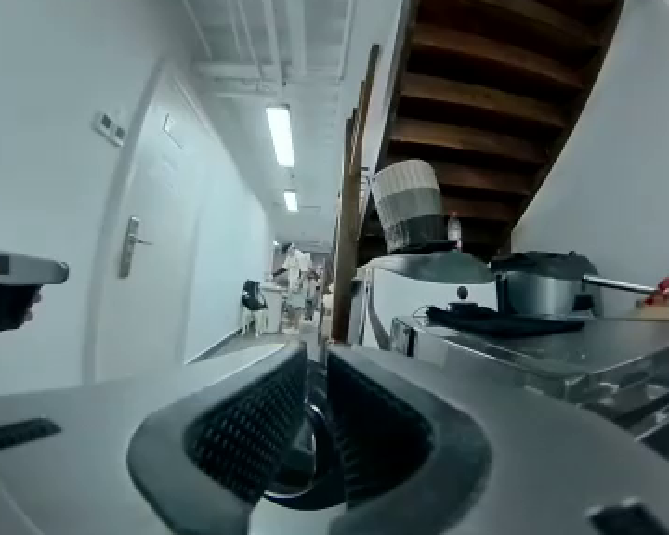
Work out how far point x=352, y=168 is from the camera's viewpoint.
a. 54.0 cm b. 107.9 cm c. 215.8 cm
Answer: c
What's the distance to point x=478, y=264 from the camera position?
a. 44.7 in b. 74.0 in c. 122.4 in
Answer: a
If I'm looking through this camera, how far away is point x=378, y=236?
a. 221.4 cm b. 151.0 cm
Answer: a
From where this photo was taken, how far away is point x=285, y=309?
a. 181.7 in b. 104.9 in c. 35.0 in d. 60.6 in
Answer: a
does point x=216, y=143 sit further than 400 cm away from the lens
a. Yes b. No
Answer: b
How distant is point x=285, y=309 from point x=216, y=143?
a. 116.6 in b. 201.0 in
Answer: a
